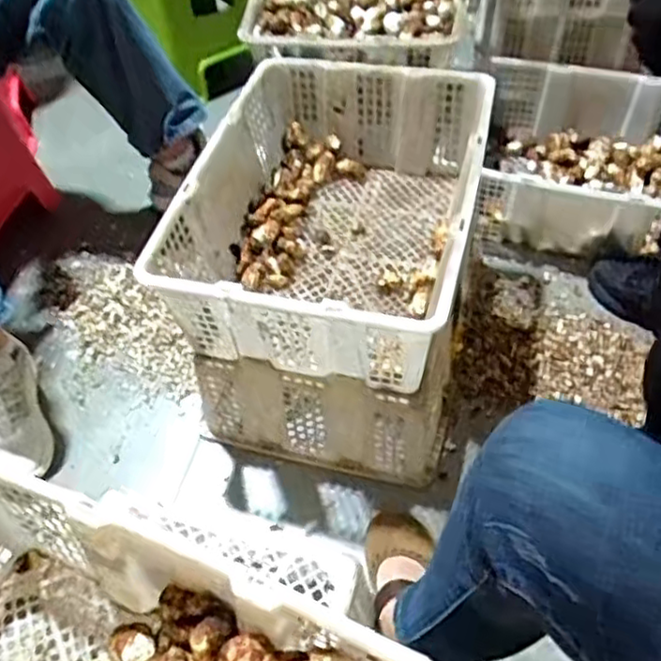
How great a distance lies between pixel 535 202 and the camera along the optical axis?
1.20 m

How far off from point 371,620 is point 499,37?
1851mm

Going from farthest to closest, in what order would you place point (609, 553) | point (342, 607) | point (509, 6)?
point (509, 6), point (342, 607), point (609, 553)

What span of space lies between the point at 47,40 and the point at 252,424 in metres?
0.73

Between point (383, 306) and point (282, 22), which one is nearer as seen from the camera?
point (383, 306)

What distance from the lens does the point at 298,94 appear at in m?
1.19

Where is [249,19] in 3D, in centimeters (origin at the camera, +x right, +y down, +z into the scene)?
(-15.1, -58.5, 126.7)

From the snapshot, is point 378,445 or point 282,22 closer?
point 378,445

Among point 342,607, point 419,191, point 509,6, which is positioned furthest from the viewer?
point 509,6

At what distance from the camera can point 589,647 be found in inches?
15.69

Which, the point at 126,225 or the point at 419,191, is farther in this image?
the point at 126,225

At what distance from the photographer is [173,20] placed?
1.73 metres

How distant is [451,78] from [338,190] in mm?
250

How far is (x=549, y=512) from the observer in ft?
1.29

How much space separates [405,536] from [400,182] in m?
0.59

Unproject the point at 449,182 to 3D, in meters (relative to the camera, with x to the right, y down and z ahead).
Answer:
(0.202, -0.251, 1.148)

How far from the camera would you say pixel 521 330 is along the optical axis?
3.579 ft

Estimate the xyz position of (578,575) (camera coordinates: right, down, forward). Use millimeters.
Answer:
(139, 137, 383)

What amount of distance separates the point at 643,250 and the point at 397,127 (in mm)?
463

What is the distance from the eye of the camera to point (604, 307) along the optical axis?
3.673 feet

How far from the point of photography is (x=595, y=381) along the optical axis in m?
1.01

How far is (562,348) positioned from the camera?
1.04 meters

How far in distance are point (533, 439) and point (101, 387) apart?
0.83 m
